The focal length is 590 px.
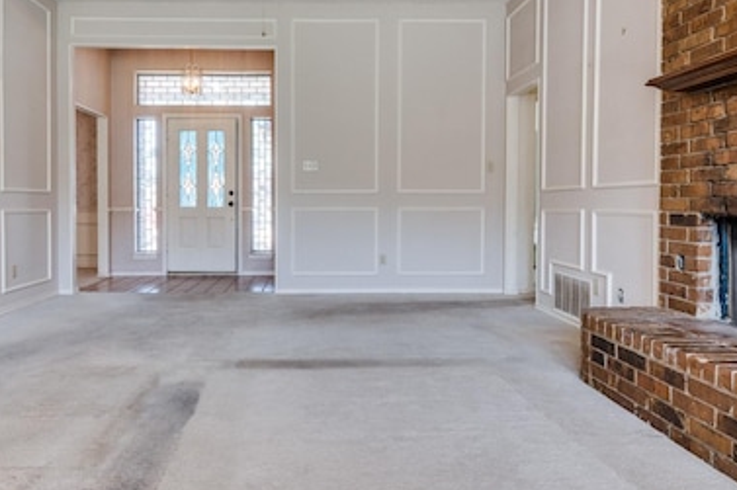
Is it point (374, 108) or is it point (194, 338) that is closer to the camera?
point (194, 338)

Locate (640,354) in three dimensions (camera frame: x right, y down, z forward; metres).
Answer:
(1.04, 0.42, 2.38)

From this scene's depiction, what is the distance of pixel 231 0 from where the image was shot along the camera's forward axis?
5325mm

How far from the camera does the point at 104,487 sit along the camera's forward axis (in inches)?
68.3

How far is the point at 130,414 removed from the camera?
2.32m

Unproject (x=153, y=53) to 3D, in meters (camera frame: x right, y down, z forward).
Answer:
(-2.67, -2.37, 6.94)

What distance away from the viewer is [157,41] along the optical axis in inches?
211

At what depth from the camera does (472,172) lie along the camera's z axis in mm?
5722

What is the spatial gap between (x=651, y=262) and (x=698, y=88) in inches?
38.5

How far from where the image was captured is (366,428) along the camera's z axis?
2.25 meters

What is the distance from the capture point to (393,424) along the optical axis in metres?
2.30

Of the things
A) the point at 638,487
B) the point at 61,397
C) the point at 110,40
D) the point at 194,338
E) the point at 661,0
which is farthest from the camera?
the point at 110,40

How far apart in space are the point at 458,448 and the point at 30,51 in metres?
4.80

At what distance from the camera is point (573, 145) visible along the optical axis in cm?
425

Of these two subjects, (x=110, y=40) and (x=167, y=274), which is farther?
(x=167, y=274)

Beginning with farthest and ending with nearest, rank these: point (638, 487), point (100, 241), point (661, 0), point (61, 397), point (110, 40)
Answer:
point (100, 241) → point (110, 40) → point (661, 0) → point (61, 397) → point (638, 487)

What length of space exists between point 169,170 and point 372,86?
297 cm

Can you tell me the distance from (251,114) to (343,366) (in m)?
4.77

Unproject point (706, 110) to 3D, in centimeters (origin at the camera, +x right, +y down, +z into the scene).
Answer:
(153, -62, 277)

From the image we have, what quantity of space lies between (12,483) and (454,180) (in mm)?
4611

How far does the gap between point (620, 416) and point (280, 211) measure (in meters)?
3.84

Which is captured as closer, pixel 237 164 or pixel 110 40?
pixel 110 40

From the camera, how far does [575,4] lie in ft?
13.5
